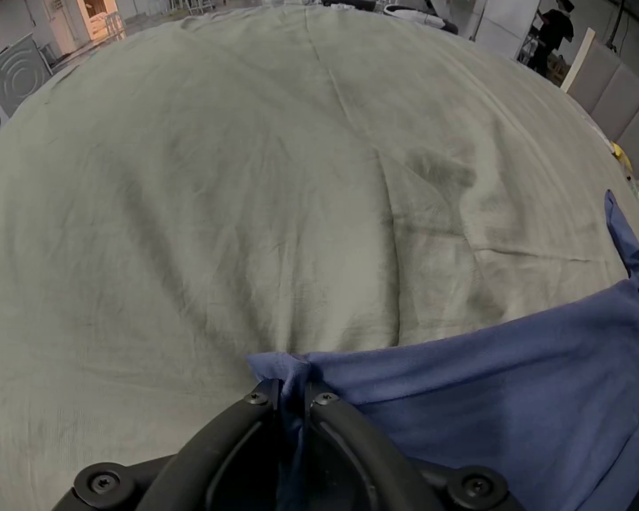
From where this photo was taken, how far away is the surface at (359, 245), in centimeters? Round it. 12 cm
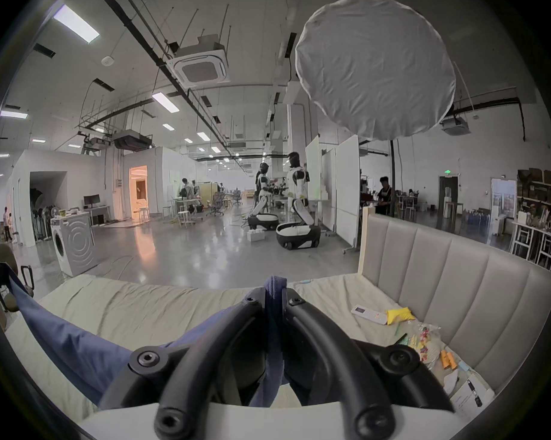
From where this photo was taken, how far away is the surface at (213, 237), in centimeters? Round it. 353 cm
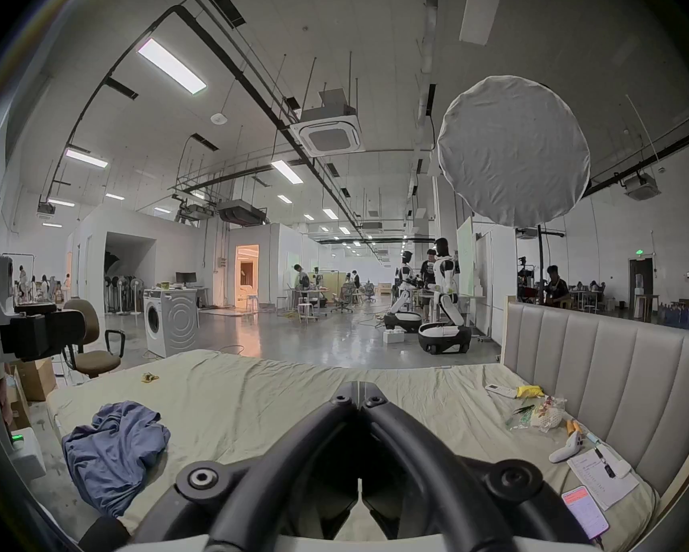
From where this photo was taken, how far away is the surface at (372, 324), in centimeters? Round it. 514 cm
